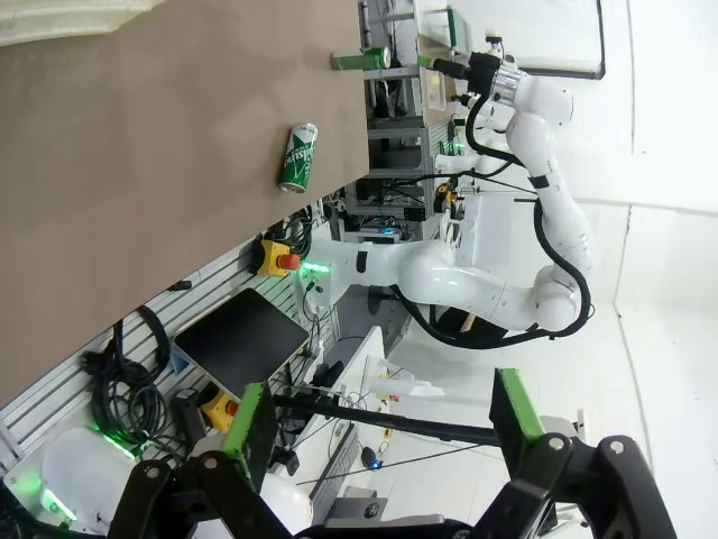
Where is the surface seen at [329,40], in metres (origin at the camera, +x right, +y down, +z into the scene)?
(-0.076, -0.558, 0.849)

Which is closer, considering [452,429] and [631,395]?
[452,429]

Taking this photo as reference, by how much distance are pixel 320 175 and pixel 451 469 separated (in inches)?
100.74

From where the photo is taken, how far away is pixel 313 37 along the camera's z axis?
0.787 m

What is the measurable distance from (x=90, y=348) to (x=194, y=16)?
1.719ft

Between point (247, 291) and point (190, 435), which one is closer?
point (190, 435)

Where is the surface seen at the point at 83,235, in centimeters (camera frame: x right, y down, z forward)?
(-31.4, -4.7, 38.2)

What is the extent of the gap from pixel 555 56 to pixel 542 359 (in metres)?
3.205

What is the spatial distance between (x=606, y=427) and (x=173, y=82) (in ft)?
11.707

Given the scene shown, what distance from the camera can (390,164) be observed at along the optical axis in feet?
9.423

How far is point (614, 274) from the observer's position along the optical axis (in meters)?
4.257

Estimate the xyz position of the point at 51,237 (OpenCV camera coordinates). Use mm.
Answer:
(-331, -42, 342)

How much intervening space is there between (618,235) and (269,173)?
4.599m

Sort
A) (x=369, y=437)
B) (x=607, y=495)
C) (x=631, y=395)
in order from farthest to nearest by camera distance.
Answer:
1. (x=631, y=395)
2. (x=369, y=437)
3. (x=607, y=495)

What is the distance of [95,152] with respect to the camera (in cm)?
38.1

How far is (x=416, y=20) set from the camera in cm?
214.5

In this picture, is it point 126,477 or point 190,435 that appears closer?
point 126,477

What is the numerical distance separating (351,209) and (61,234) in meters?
2.752

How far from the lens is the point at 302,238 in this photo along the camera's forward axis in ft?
3.492

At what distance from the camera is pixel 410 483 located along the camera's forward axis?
2666mm

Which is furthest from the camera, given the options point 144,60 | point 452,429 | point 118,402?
point 452,429

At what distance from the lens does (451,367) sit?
12.884ft

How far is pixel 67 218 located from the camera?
14.15 inches
